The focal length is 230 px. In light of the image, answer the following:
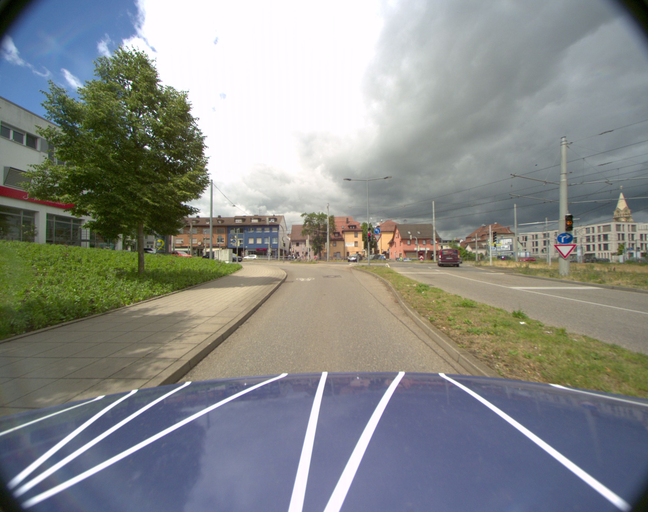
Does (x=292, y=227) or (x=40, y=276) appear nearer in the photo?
(x=40, y=276)

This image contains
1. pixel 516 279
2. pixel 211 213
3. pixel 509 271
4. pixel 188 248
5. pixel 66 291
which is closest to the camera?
pixel 66 291

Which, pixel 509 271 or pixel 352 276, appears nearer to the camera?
pixel 352 276

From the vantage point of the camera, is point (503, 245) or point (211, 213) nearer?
point (211, 213)

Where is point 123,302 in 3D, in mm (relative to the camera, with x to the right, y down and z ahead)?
(-5715, 1242, 6456)

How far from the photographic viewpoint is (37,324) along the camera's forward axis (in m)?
4.19

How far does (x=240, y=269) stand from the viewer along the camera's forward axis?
1766 centimetres

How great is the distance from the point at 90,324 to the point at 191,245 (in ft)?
224

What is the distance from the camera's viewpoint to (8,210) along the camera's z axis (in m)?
21.0

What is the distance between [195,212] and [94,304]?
6316mm

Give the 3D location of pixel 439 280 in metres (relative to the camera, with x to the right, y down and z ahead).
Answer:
(6.38, 1.20, 12.74)

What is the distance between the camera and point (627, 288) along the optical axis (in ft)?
27.5

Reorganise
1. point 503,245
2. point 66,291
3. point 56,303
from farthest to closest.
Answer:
point 503,245, point 66,291, point 56,303

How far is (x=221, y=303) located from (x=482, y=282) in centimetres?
1217

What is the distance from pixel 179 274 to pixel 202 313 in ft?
24.3

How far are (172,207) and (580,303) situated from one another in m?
15.4

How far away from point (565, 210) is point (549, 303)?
17.6 m

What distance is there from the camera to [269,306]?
7.27 metres

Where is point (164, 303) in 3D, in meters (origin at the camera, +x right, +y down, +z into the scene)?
(-4.93, 1.38, 6.96)

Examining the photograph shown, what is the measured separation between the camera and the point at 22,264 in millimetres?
9371

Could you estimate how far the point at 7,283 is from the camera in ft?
22.6

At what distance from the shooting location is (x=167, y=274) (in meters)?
10.8

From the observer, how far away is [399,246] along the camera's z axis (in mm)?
66855
